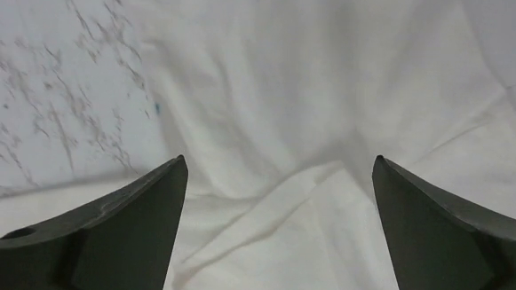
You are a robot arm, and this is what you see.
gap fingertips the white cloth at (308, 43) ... 4 in
